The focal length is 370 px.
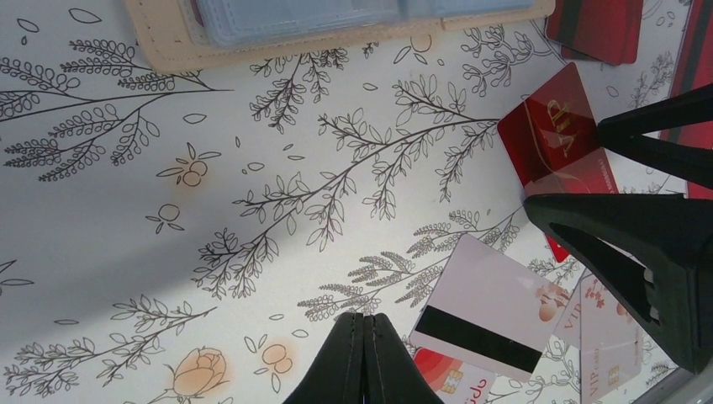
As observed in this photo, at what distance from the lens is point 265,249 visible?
128mm

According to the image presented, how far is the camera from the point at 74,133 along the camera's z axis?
10.2cm

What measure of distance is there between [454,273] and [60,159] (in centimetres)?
14.8

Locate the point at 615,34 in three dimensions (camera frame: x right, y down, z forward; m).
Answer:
(0.125, -0.081, 0.174)

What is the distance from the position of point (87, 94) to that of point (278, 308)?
0.295 feet

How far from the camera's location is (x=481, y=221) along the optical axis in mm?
163

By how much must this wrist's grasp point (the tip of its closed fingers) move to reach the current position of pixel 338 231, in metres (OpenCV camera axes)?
(-0.009, -0.023, 0.042)

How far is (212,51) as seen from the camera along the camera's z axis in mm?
106

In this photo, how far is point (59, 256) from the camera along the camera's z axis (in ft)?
0.346

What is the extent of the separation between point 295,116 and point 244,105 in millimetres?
17

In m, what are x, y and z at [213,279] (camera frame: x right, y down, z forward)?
(-0.049, 0.027, 0.123)

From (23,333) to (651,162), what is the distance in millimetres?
254

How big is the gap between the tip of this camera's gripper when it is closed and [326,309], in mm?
49

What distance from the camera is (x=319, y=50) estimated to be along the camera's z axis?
12.1 centimetres

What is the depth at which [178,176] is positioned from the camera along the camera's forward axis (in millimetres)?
114

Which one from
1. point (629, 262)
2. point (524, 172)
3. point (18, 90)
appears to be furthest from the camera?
point (524, 172)

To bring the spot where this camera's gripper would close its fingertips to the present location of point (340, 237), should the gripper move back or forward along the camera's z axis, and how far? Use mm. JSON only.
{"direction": "forward", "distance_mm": 43}

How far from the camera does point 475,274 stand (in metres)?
0.167

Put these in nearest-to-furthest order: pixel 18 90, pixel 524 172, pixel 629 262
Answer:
pixel 18 90
pixel 629 262
pixel 524 172

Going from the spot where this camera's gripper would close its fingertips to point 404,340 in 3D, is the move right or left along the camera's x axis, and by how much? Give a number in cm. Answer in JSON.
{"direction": "right", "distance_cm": 1.8}

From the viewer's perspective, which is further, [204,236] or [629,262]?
[629,262]

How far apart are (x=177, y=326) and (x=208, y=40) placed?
9.1cm

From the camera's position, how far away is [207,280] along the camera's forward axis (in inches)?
4.82

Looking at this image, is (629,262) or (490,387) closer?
(629,262)

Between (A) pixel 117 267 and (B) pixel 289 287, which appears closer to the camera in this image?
(A) pixel 117 267

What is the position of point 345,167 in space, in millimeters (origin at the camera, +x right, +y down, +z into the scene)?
(-4, -12, 134)

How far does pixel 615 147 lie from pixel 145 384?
8.96 inches
